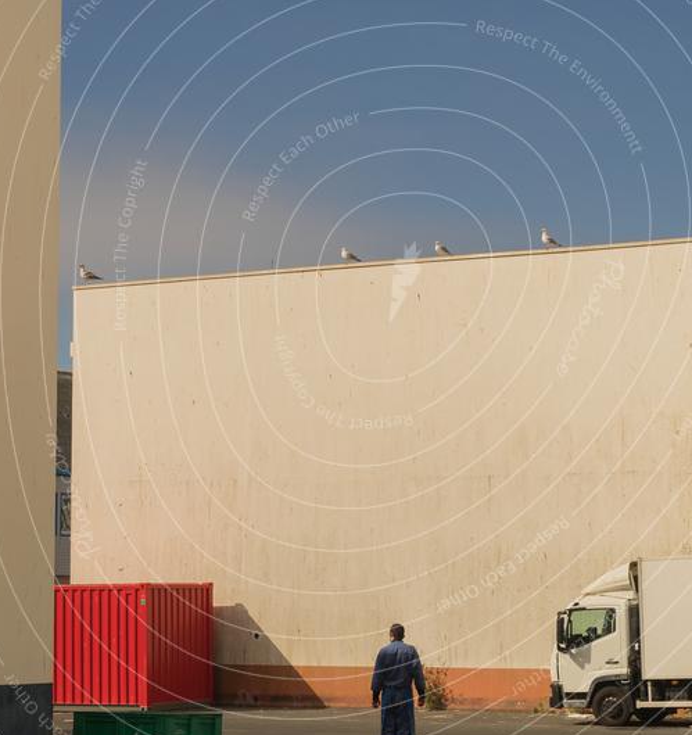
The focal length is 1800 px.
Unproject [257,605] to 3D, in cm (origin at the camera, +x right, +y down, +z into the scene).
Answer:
(-193, 518, 3958)

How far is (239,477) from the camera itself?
39.9m

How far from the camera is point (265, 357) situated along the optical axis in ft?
131

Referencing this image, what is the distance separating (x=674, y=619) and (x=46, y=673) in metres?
18.5

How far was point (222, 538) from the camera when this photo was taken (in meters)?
40.2

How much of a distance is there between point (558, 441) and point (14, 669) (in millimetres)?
21935

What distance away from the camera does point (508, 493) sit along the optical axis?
36.9 m

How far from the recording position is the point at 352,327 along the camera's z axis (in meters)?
38.7

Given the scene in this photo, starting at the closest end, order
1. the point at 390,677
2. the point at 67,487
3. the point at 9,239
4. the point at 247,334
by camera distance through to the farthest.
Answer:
the point at 9,239 < the point at 390,677 < the point at 247,334 < the point at 67,487

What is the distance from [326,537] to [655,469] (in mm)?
7511

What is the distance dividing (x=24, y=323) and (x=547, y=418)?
70.5 ft

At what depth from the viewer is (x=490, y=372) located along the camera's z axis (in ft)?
122

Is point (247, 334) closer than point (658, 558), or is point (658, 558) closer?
point (658, 558)

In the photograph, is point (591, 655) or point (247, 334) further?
point (247, 334)

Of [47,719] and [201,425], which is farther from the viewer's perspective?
[201,425]

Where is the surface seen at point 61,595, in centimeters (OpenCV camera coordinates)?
(-593, 476, 3800)

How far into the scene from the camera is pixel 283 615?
39.4 metres

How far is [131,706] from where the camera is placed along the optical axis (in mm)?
37136

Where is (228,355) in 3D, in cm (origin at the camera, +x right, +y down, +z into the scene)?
(-261, -26, 4011)

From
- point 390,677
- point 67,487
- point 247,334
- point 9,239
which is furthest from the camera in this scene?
point 67,487

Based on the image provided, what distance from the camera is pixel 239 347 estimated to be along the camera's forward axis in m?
40.0

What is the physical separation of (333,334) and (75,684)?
9150 millimetres

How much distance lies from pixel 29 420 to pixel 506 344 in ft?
71.5
